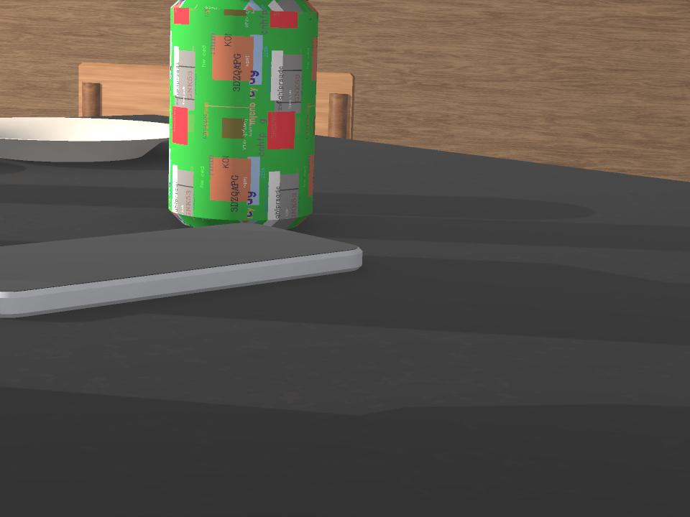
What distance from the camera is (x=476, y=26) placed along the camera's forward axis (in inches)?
111.23

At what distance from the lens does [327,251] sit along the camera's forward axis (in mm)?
493

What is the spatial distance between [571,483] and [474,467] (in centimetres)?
2.1

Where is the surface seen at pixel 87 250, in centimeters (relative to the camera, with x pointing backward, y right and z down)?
(-47.9, -9.3, -0.3)

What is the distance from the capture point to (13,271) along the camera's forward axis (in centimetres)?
43.7

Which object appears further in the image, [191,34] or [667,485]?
[191,34]

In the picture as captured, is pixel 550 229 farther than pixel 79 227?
Yes

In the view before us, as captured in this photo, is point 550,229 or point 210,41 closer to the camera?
point 210,41

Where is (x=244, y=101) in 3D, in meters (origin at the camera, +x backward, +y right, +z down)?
(-0.565, -0.043, -0.067)

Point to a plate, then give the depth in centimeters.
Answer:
(77, 133), 92.0 centimeters

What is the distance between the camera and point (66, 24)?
297.0cm

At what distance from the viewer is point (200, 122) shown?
1.873 ft

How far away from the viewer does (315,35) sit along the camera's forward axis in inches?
23.06

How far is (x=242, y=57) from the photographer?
562 mm

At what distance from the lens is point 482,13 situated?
2.82 meters

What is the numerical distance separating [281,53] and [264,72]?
11mm

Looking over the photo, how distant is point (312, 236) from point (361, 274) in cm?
3.9

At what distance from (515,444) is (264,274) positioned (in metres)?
0.18
